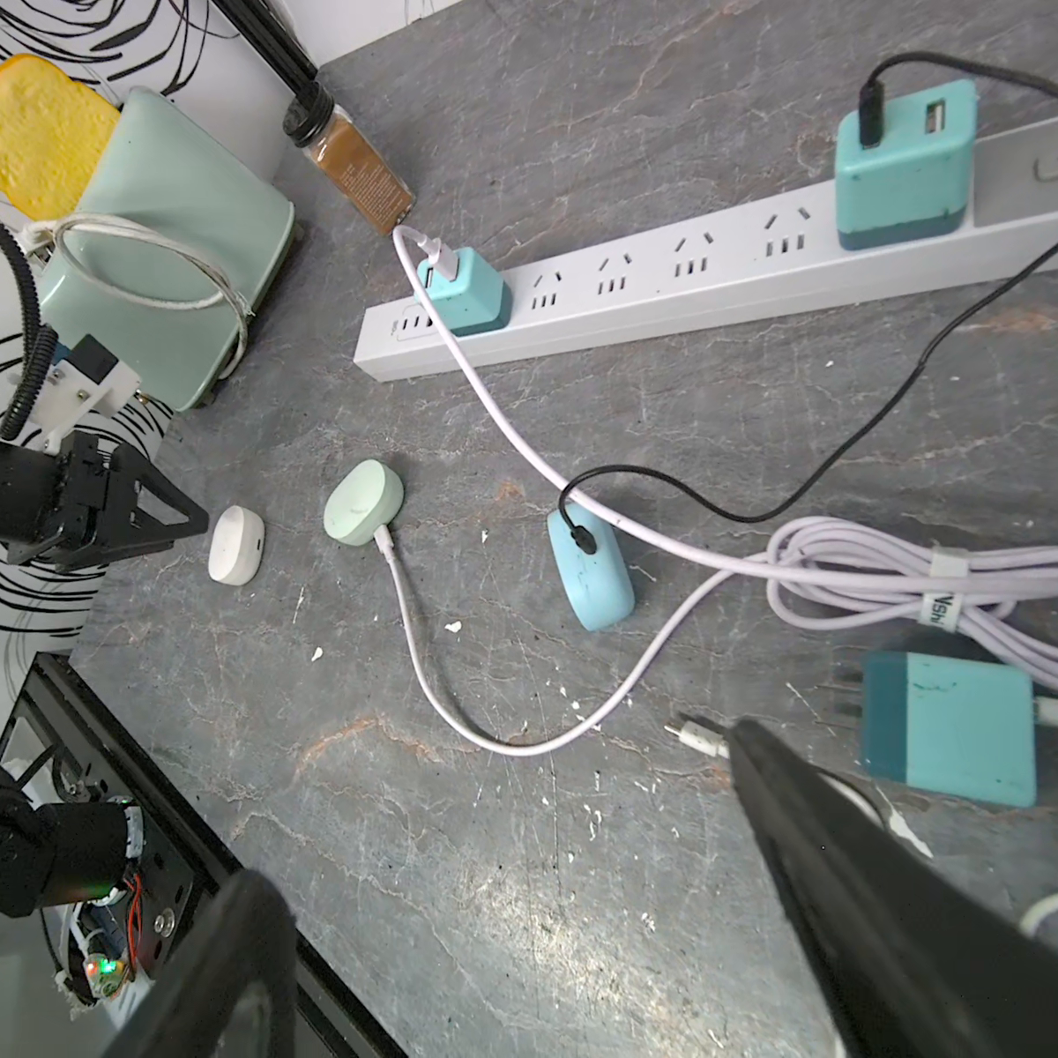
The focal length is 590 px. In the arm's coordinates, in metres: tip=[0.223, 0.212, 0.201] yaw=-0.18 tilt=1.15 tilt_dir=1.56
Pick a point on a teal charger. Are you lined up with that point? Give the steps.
Teal charger: at (475, 299)
Where the gripper would land if lowered straight down: (658, 959)
Offset right in the picture ≈ -0.042 m
Offset up in the picture ≈ 0.303 m
Picture right, in the arm's axes = (cos(yaw), sin(yaw)) = (cos(-0.18), sin(-0.18)) = (0.984, -0.179)
Picture up, in the arm's axes = (-sin(yaw), cos(yaw)) = (0.179, 0.984)
Move = offset right * picture right + offset up * picture up = -0.042 * (0.984, -0.179) + 0.303 * (0.179, 0.984) = (0.013, 0.306) m
Goal = tip + move = (0.223, 0.212) + (0.013, 0.306) = (0.236, 0.518) m
Length of the move = sqrt(0.013^2 + 0.306^2) = 0.306 m
Lined up (within 0.02 m)? 0.306 >= 0.02, so no
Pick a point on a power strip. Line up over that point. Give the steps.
Power strip: at (751, 262)
Where the gripper would land if lowered straight down: (658, 959)
Offset right in the picture ≈ 0.105 m
Offset up in the picture ≈ 0.261 m
Picture right, in the arm's axes = (cos(yaw), sin(yaw)) = (cos(-0.18), sin(-0.18)) = (0.984, -0.179)
Picture up, in the arm's axes = (-sin(yaw), cos(yaw)) = (0.179, 0.984)
Move = offset right * picture right + offset up * picture up = 0.105 * (0.984, -0.179) + 0.261 * (0.179, 0.984) = (0.150, 0.238) m
Goal = tip + move = (0.223, 0.212) + (0.150, 0.238) = (0.373, 0.450) m
Length of the move = sqrt(0.150^2 + 0.238^2) = 0.281 m
Lined up before the move (within 0.02 m)? 0.281 >= 0.02, so no
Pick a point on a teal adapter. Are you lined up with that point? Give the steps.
Teal adapter: at (905, 182)
Where the gripper would land if lowered straight down: (658, 959)
Offset right in the picture ≈ 0.153 m
Offset up in the picture ≈ 0.225 m
Picture right, in the arm's axes = (cos(yaw), sin(yaw)) = (cos(-0.18), sin(-0.18)) = (0.984, -0.179)
Picture up, in the arm's axes = (-sin(yaw), cos(yaw)) = (0.179, 0.984)
Move = offset right * picture right + offset up * picture up = 0.153 * (0.984, -0.179) + 0.225 * (0.179, 0.984) = (0.191, 0.194) m
Goal = tip + move = (0.223, 0.212) + (0.191, 0.194) = (0.414, 0.406) m
Length of the move = sqrt(0.191^2 + 0.194^2) = 0.272 m
Lined up (within 0.02 m)? 0.272 >= 0.02, so no
